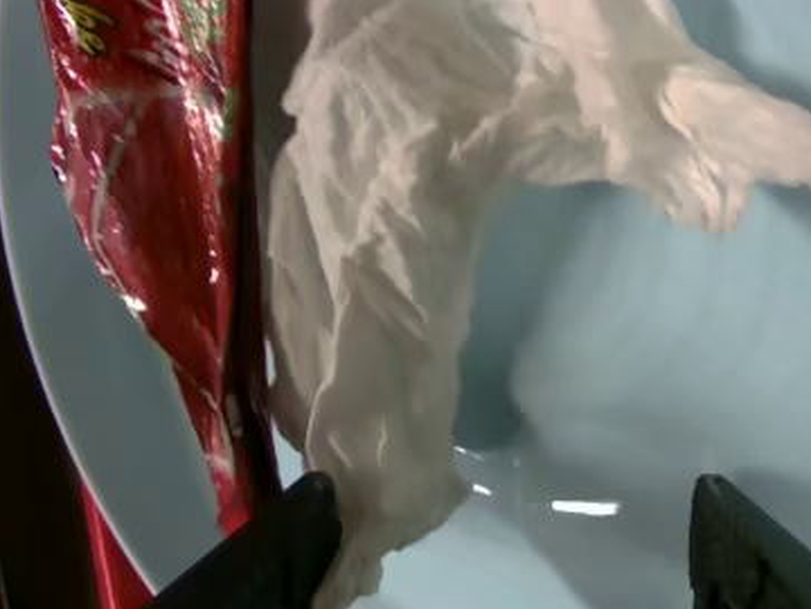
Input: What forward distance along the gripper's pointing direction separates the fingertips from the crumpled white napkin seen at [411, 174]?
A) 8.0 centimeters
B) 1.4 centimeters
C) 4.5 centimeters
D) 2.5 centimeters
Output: B
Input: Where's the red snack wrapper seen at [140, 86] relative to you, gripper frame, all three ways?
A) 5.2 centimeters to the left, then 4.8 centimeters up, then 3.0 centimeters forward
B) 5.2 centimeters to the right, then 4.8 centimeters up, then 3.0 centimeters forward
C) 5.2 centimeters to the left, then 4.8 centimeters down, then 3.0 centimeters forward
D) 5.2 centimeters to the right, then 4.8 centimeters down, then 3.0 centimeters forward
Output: A
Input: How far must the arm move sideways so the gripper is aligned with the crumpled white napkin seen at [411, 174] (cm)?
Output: 1.3 centimeters to the left.
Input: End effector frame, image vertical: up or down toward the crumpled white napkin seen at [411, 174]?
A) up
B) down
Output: A
